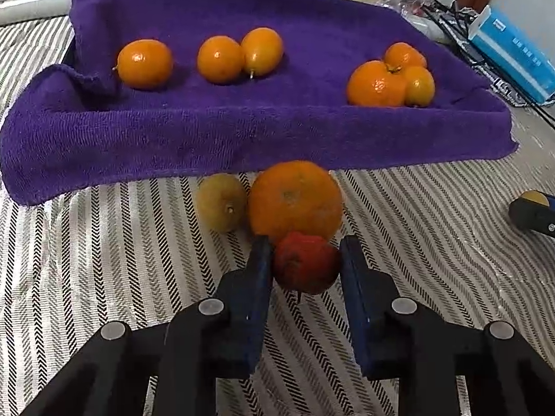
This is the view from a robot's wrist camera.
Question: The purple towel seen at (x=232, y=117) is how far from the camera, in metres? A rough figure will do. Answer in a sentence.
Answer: The depth of the purple towel seen at (x=232, y=117) is 0.15 metres.

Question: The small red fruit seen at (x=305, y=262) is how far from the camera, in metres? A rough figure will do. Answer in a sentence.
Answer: The depth of the small red fruit seen at (x=305, y=262) is 0.11 metres.

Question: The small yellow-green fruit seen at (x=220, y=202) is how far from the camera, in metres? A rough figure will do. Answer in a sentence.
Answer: The depth of the small yellow-green fruit seen at (x=220, y=202) is 0.13 metres.

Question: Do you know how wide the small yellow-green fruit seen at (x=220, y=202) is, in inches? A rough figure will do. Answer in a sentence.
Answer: For the small yellow-green fruit seen at (x=220, y=202), the width is 1 inch.

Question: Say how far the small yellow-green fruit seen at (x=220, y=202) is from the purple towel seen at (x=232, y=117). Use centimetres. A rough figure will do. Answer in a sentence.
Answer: As the crow flies, the small yellow-green fruit seen at (x=220, y=202) to the purple towel seen at (x=232, y=117) is 4 centimetres.

